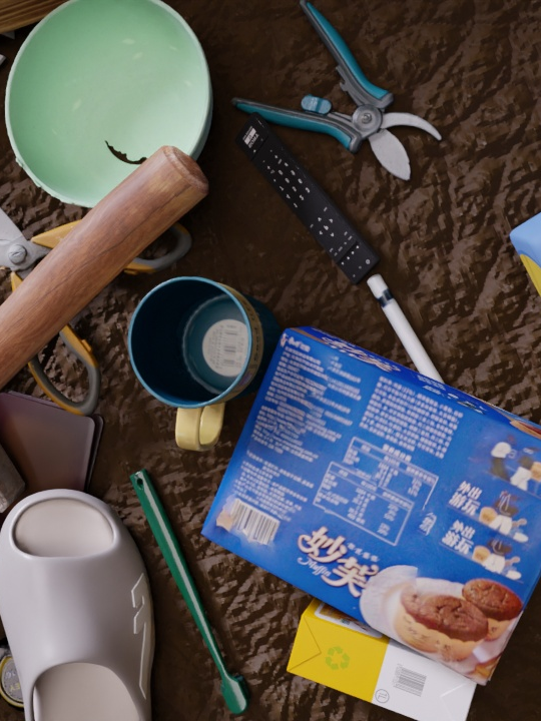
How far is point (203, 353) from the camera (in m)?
0.587
